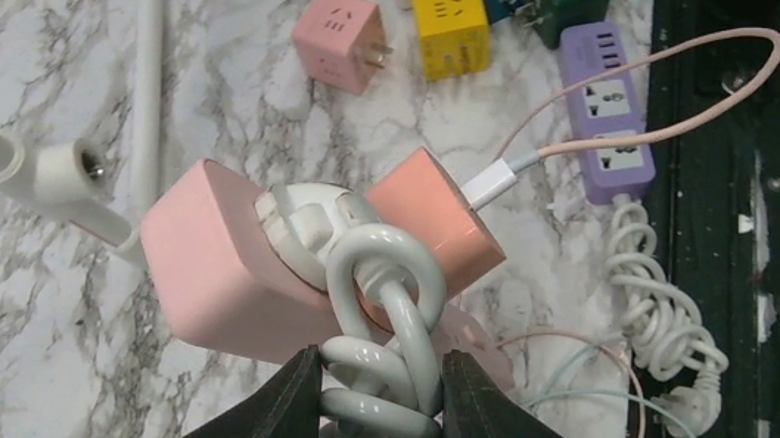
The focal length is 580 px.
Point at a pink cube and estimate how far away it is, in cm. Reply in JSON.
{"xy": [342, 40], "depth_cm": 48.8}
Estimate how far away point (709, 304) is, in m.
0.446
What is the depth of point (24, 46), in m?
0.611
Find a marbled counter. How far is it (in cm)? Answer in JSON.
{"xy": [232, 22], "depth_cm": 58.6}
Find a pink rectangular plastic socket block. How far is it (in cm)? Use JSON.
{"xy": [202, 258], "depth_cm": 13.4}
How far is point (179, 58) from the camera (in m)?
0.580
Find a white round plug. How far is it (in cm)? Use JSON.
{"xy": [308, 214], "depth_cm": 14.3}
